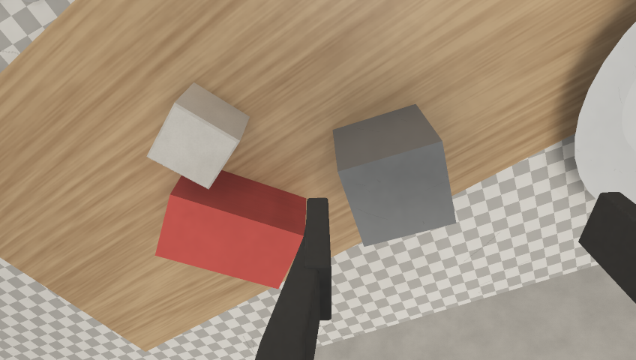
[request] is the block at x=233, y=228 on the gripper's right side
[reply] no
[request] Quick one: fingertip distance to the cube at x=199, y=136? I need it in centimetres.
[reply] about 12.0cm
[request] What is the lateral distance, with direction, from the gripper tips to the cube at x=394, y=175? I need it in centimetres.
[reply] 1.3cm left
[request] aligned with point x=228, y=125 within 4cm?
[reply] no
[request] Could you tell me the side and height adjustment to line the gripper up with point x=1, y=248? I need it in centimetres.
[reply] 26.7cm left; 9.3cm down
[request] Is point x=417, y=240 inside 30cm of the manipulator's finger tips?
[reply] yes
